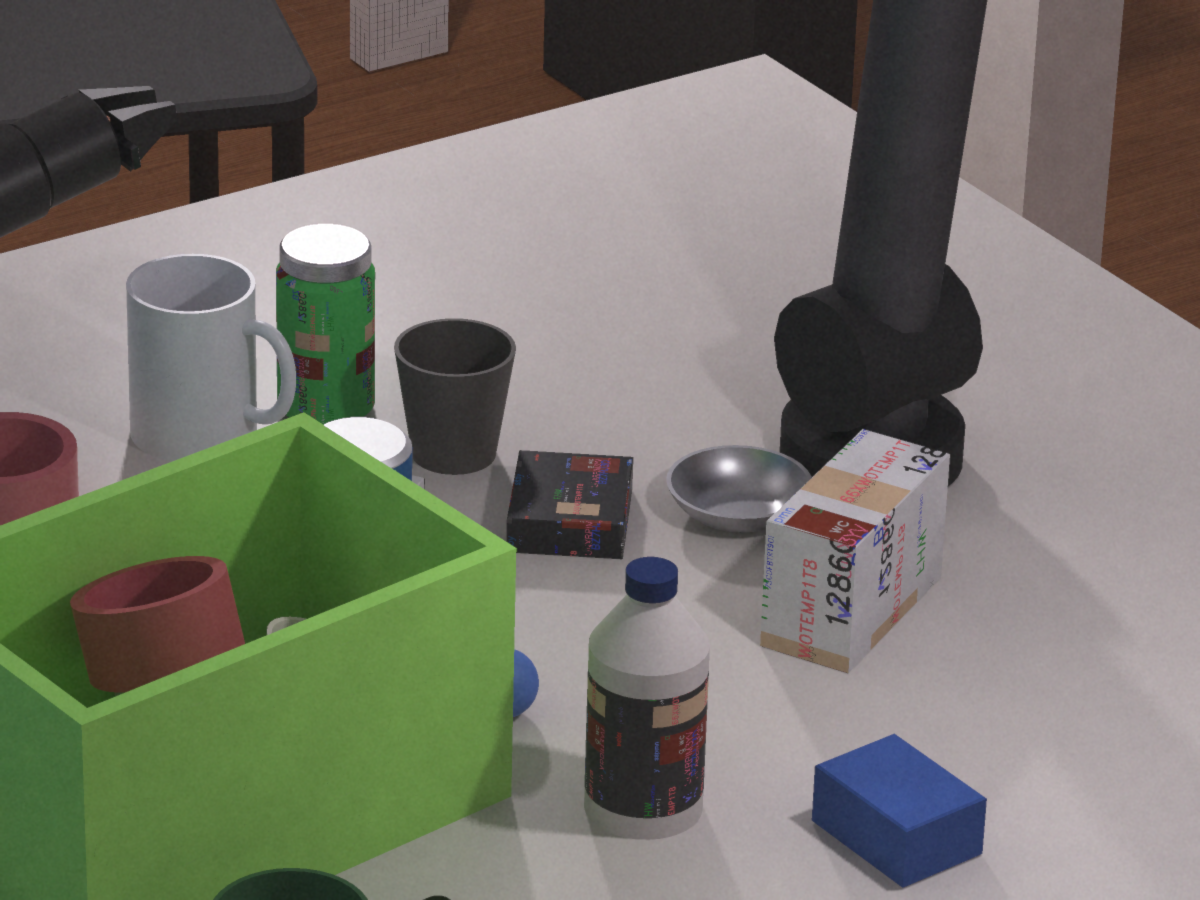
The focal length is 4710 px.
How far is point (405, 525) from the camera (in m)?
2.744
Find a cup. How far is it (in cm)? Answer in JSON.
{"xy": [454, 391], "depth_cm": 305.2}
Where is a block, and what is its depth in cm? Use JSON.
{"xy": [898, 810], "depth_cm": 269.3}
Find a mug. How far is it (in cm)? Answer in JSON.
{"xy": [197, 355], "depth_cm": 306.1}
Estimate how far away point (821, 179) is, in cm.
348.8
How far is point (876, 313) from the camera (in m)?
3.024
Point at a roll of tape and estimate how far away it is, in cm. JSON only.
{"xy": [155, 620], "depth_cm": 266.4}
